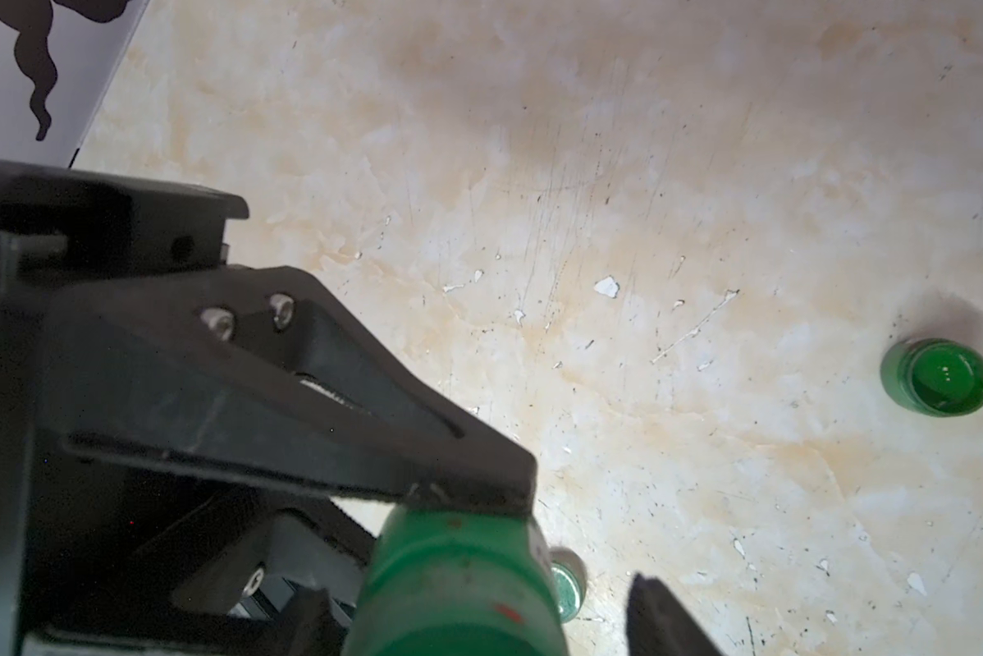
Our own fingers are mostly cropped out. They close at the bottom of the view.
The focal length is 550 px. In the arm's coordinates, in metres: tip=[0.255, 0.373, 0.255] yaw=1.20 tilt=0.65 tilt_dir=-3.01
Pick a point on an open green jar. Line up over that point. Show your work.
Open green jar: at (935, 376)
Where the gripper would land: (478, 615)
Offset right in the picture ≈ 0.140 m
Offset up in the picture ≈ 0.036 m
Picture right, in the arm's axes = (cos(yaw), sin(yaw)) = (cos(1.20), sin(1.20)) = (0.362, 0.932)
Picture up, in the arm's axes = (-sin(yaw), cos(yaw)) = (-0.932, 0.362)
Move = offset right * picture right + offset up * picture up = 0.140 * (0.362, 0.932) + 0.036 * (-0.932, 0.362) = (0.017, 0.144) m
Target = tip + move = (0.255, 0.373) + (0.017, 0.144) = (0.272, 0.517) m
Distance to move = sqrt(0.017^2 + 0.144^2) = 0.145 m
Lined up before the move (within 0.02 m)? 0.145 >= 0.02, so no
